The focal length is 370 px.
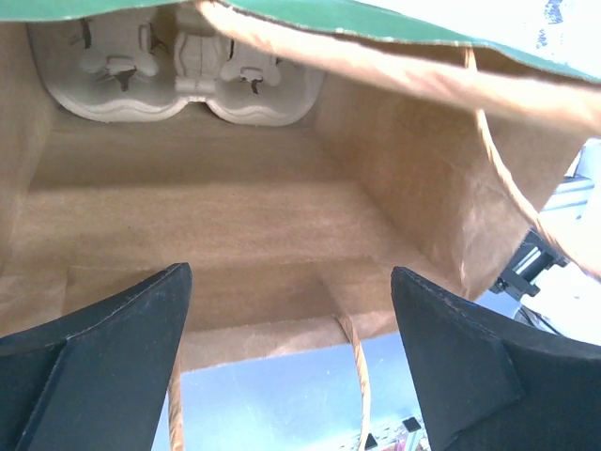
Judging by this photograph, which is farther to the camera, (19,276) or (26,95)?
(26,95)

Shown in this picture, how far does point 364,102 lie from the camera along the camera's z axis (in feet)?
0.873

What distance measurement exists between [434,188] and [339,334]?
101 mm

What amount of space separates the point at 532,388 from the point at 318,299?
110mm

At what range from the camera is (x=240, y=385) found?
54.0 cm

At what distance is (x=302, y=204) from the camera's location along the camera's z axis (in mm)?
240

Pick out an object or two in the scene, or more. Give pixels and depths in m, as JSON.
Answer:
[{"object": "pulp cup carrier", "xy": [178, 71], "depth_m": 0.304}]

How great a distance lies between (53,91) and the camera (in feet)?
0.860

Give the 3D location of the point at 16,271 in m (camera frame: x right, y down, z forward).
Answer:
(-0.115, 0.017, 0.151)

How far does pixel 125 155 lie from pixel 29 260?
0.115 metres

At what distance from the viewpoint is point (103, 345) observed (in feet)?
0.271

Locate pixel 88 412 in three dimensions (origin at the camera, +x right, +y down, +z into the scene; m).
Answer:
(-0.043, 0.039, 0.076)

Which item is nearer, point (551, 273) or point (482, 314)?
point (482, 314)

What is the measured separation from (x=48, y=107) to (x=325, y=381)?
53.8 cm

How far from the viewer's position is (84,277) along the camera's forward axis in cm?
15.3

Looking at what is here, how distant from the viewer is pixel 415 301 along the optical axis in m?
0.119

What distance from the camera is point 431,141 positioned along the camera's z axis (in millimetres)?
204

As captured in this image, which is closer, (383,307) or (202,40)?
(383,307)
